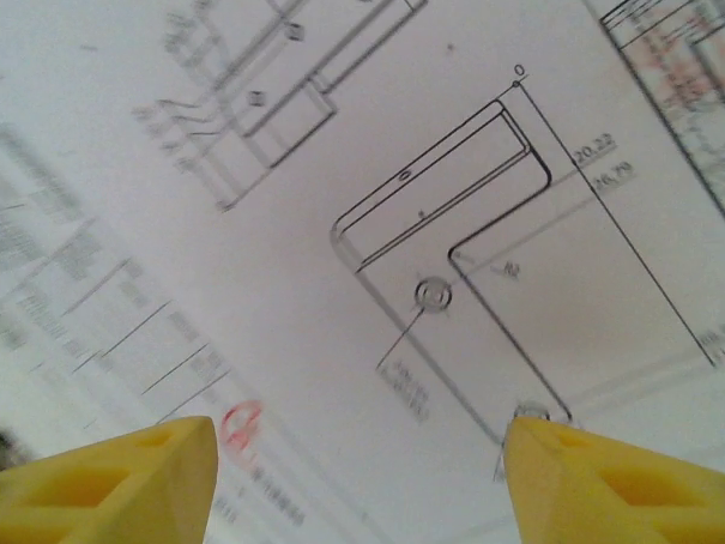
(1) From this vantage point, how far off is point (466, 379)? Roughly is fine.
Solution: Point (466, 379) sits about 12 centimeters away.
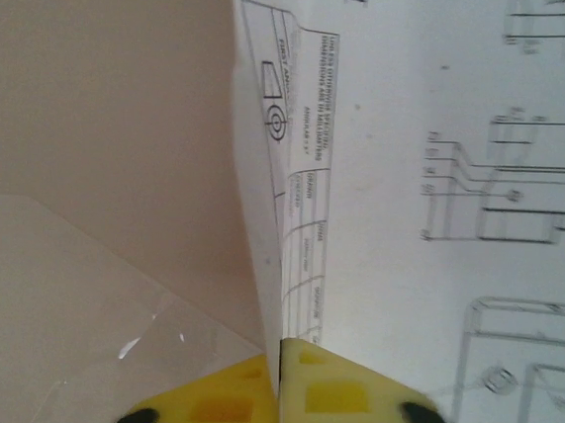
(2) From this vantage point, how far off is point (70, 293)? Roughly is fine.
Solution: Point (70, 293) sits about 12 centimeters away.
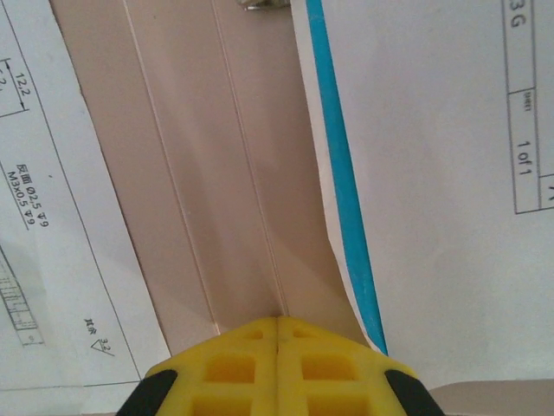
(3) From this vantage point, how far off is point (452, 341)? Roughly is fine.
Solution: Point (452, 341) sits about 9 centimeters away.
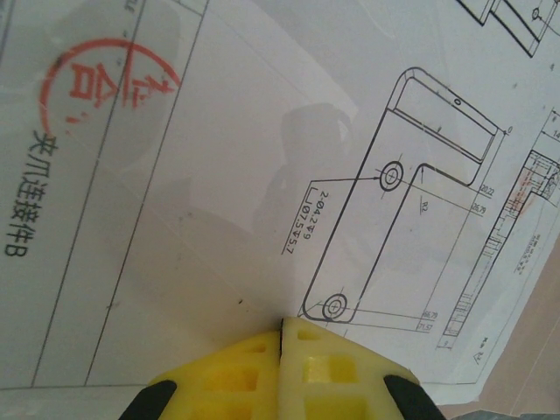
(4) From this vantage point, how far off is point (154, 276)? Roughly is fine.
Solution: Point (154, 276) sits about 8 centimeters away.
